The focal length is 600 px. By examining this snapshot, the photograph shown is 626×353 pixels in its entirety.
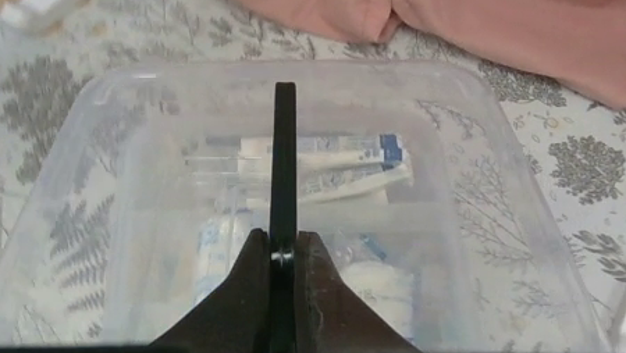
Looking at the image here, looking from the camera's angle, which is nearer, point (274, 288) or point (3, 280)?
point (274, 288)

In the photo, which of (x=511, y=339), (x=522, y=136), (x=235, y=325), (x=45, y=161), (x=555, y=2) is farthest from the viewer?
(x=555, y=2)

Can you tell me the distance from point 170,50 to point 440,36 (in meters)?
0.224

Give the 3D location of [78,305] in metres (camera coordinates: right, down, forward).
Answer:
(-0.153, 0.084, 0.385)

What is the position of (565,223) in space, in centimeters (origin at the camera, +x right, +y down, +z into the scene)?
(17.9, 3.3, 43.4)

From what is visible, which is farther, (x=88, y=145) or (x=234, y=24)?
(x=234, y=24)

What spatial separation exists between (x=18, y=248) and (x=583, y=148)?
42.1cm

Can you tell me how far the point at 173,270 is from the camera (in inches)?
10.52

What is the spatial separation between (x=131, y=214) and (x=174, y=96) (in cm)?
10.8

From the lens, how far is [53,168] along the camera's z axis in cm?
43.9

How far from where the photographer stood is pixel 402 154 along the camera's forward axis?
30.4 cm

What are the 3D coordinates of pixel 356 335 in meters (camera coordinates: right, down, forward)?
(0.006, 0.022, 0.084)

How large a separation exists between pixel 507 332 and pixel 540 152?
15.0 cm

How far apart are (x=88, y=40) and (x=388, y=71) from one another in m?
0.257

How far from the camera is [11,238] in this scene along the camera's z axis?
1.339 ft

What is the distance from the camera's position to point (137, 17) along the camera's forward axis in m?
0.525

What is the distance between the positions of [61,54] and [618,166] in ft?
1.488

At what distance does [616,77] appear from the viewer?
483 mm

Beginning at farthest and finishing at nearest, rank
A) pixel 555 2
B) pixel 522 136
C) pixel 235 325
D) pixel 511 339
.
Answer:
1. pixel 555 2
2. pixel 522 136
3. pixel 511 339
4. pixel 235 325

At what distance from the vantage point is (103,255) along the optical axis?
1.326 ft

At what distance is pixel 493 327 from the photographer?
0.390 meters

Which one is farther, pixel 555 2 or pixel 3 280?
pixel 555 2

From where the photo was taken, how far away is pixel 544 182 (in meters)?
0.451
